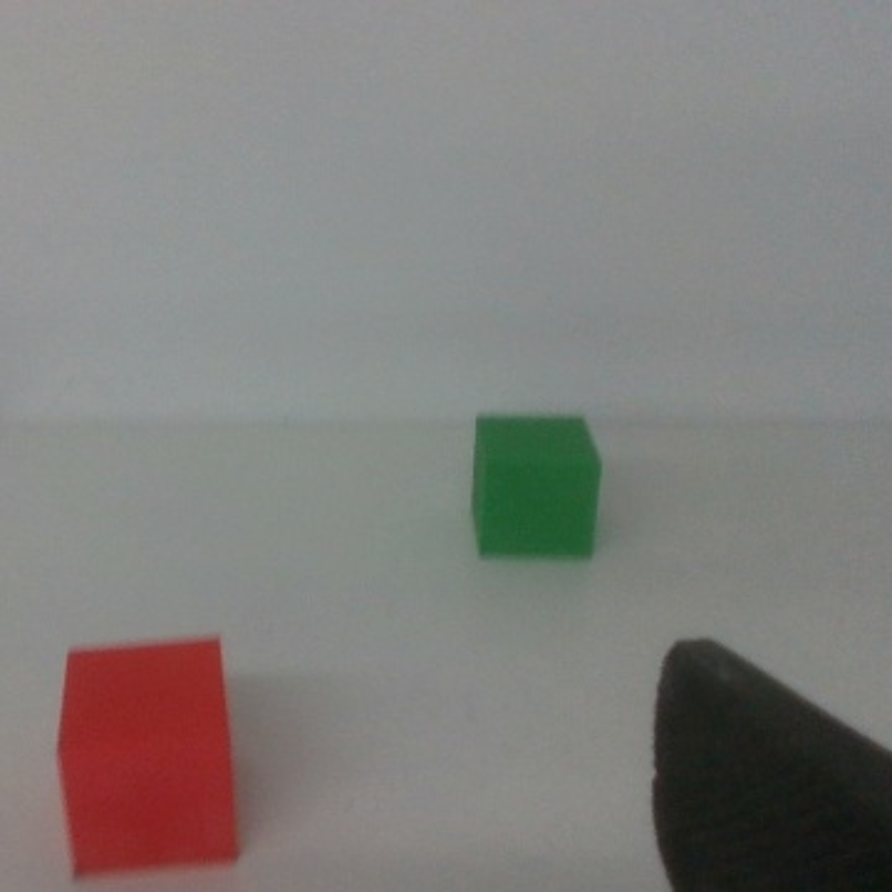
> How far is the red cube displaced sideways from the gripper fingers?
4 cm to the left
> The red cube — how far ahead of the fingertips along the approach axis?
around 17 cm
